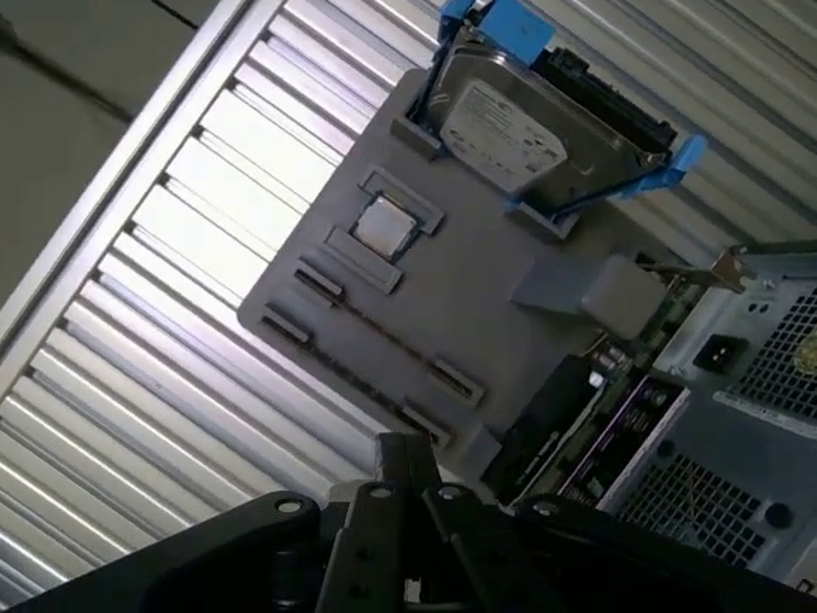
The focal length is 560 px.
Prompt: gripper aperture needed for the chip located at (382, 224)? Roughly is fine. Tell me briefly.
Response: Something like 4 centimetres.

Prompt: What is the distance between the camera and the drive located at (520, 128)? Roughly is fine. Tell me briefly.
Response: Depth: 26 centimetres.

Prompt: Now find how far the drive located at (520, 128) is from the chip located at (382, 224). Roughly is fine. Tell me briefly.
Response: Around 12 centimetres, point to point.

